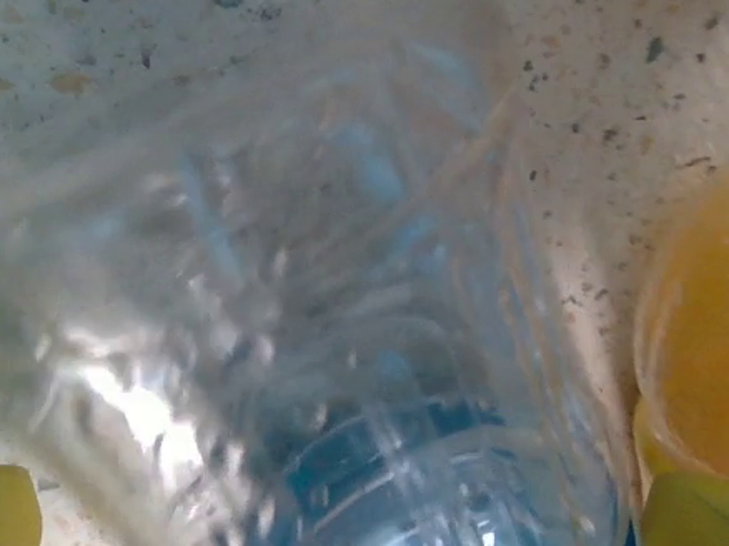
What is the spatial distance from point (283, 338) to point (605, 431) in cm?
7.7

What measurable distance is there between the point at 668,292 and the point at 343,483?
2.97 inches

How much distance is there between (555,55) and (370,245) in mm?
44

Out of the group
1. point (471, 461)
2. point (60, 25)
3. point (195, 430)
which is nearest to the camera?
point (60, 25)

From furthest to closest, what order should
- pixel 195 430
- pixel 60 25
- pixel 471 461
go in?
pixel 471 461 > pixel 195 430 > pixel 60 25

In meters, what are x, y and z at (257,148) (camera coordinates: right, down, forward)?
(-0.016, -0.019, 0.098)

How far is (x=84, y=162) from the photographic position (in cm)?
9.1

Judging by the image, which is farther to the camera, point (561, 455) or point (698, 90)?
point (561, 455)

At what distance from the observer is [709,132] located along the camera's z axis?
123 mm

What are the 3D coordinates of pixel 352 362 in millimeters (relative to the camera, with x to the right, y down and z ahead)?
(-2, 16, 117)

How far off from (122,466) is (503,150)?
8.5 centimetres

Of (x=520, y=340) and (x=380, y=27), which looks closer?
(x=380, y=27)

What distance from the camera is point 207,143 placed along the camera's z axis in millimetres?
95

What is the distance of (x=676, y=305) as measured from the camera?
135mm

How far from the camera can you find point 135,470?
112 mm

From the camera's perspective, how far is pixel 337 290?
0.11 meters

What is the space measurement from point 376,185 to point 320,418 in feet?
0.14

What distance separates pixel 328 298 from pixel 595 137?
5.5cm

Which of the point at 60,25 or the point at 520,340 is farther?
the point at 520,340

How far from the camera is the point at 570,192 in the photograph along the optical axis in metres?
0.12

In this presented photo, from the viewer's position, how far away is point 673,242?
12.9cm

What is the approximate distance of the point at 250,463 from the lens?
0.12 meters

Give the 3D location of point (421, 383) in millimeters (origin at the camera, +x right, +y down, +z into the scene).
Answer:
(11, 21, 124)
